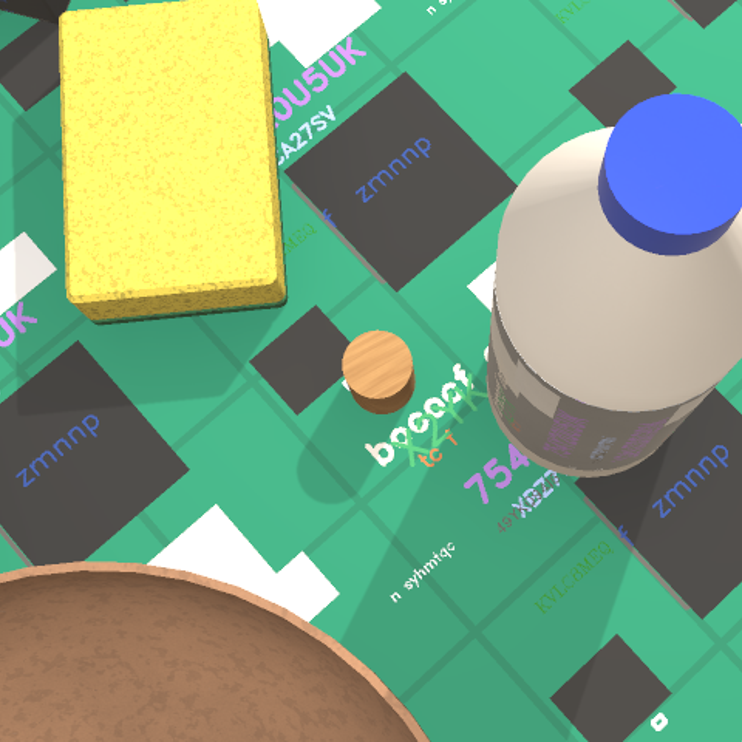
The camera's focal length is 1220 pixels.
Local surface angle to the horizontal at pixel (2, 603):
80°
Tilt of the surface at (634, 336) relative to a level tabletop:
60°
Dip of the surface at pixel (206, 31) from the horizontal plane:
0°
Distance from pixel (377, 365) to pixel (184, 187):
90 mm
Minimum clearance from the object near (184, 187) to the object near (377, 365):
33 mm
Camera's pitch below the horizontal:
76°
